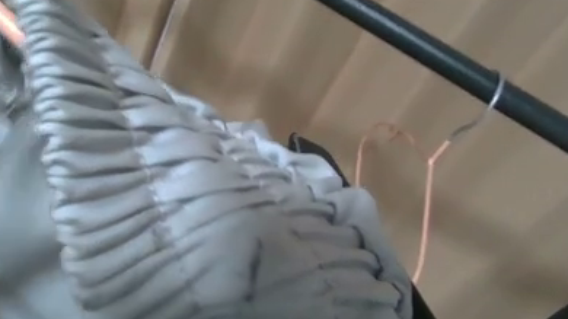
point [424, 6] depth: 560 mm
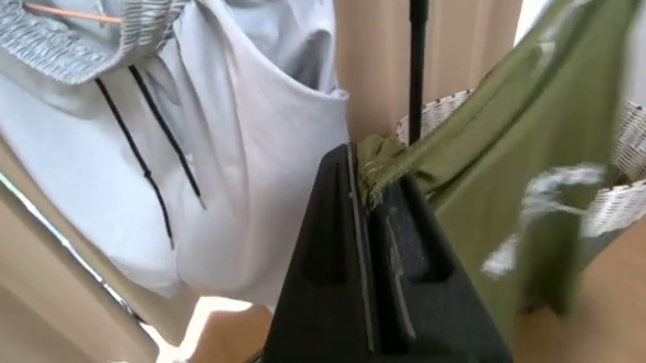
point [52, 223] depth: 672 mm
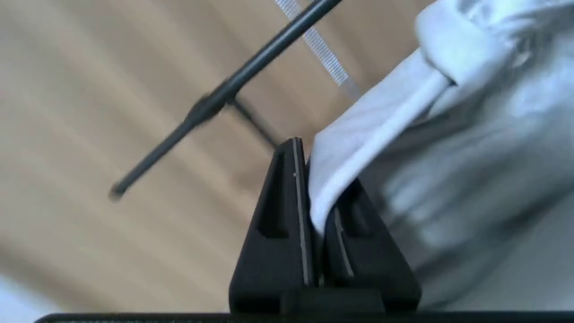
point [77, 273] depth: 1003 mm
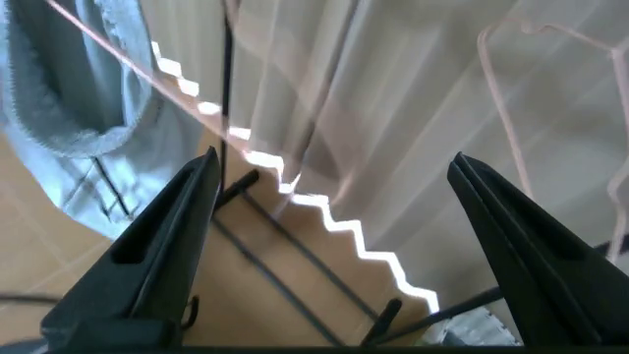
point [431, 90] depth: 672 mm
